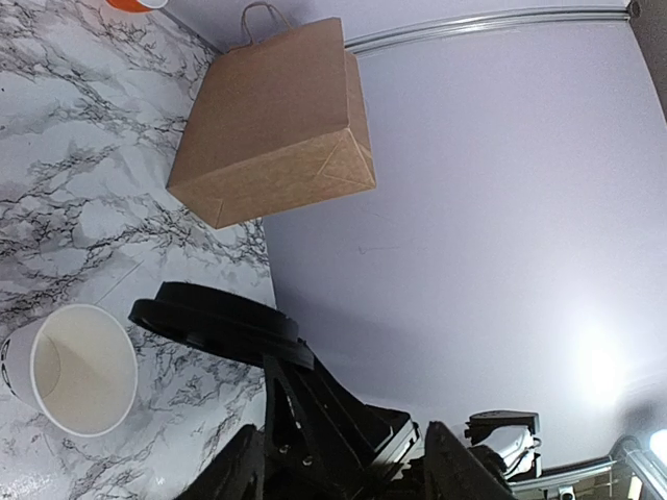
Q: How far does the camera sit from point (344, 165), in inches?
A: 16.1 inches
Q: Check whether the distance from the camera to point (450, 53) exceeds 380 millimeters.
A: yes
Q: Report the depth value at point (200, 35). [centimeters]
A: 53.8 centimeters
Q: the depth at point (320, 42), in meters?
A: 0.463 meters
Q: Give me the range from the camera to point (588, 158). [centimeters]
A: 58.0 centimeters
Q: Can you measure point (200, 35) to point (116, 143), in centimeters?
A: 33.9 centimeters
